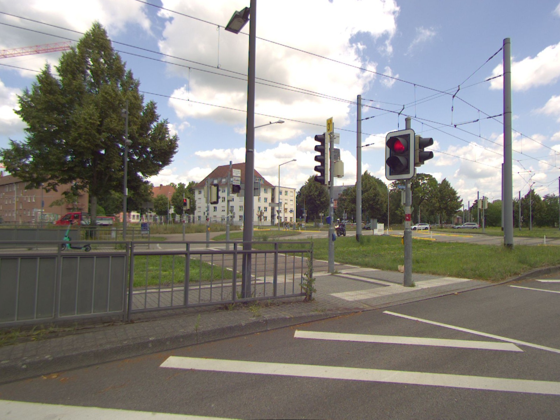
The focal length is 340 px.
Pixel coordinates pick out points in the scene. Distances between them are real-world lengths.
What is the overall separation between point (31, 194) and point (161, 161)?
59.8m

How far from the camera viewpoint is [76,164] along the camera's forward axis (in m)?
25.1

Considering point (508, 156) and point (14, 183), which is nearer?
point (508, 156)

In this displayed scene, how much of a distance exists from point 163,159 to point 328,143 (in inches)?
822

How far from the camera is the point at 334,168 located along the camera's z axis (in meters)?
9.58

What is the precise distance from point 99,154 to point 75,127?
13.8 ft

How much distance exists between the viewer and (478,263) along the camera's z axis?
898cm

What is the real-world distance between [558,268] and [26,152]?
2854 cm

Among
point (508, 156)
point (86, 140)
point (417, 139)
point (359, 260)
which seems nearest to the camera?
point (417, 139)

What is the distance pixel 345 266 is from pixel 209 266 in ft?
13.0

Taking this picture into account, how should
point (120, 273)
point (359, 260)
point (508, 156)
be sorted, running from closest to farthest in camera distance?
point (120, 273) → point (359, 260) → point (508, 156)

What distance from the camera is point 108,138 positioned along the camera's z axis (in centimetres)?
2414

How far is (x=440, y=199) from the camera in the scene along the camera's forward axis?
3107 inches

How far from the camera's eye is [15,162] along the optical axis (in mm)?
22380

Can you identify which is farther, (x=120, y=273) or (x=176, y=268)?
(x=176, y=268)

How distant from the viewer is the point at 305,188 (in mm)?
77117

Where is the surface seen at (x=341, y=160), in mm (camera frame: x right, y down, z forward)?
(1737, -1344, 9698)

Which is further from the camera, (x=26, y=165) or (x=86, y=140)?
(x=26, y=165)

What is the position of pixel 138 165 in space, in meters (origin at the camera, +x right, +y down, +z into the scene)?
(-10.77, -3.23, 26.59)

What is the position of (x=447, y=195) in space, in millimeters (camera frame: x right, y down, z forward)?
(38308, -3087, 77577)

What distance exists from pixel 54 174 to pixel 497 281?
86.5 feet

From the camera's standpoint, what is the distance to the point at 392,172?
23.7ft

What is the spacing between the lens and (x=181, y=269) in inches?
360
